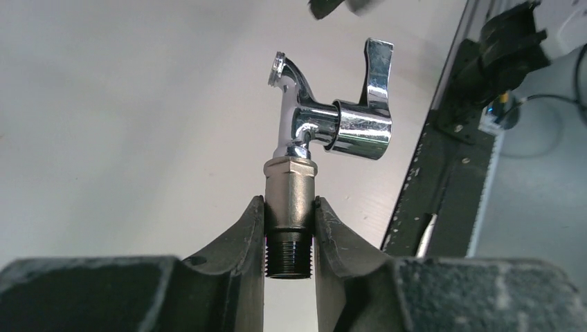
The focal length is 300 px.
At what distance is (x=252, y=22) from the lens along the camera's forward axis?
492 mm

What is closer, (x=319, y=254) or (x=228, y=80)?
(x=319, y=254)

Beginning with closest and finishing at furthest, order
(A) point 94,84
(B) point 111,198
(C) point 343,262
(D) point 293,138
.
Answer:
1. (C) point 343,262
2. (D) point 293,138
3. (B) point 111,198
4. (A) point 94,84

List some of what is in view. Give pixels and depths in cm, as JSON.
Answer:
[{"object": "black rail", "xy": [443, 173], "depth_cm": 46.2}, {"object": "shiny chrome angled tap", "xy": [325, 124], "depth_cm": 15.5}, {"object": "dull-grey stub", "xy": [291, 187], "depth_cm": 13.4}]

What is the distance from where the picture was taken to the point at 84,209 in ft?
1.244

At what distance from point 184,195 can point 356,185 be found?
244mm

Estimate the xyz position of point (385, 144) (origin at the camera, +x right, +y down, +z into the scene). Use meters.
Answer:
(0.048, -0.012, 0.158)

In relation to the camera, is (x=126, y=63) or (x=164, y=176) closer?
(x=164, y=176)

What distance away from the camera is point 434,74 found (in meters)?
0.517

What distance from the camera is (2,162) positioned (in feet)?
1.248

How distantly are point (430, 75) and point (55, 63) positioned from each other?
590mm

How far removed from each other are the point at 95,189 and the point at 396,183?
42.2cm

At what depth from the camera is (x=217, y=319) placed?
0.183 feet

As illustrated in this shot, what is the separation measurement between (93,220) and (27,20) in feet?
1.059

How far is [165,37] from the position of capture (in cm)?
46.2

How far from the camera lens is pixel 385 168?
454 mm

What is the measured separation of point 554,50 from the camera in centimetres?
35.8

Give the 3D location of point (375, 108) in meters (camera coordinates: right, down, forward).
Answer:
(0.043, -0.032, 0.160)
